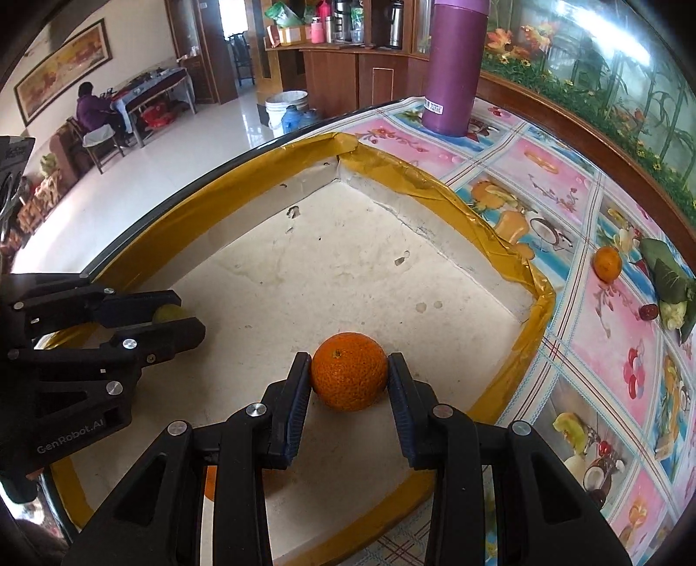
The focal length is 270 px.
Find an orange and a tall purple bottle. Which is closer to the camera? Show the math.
Orange: pixel (349, 366), depth ~ 10.3 cm
Tall purple bottle: pixel (453, 115), depth ~ 25.0 cm
Comparison: 10.3 < 25.0
Closer: orange
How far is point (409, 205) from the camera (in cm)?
16.6
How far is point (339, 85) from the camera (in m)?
1.08
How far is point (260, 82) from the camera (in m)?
1.58
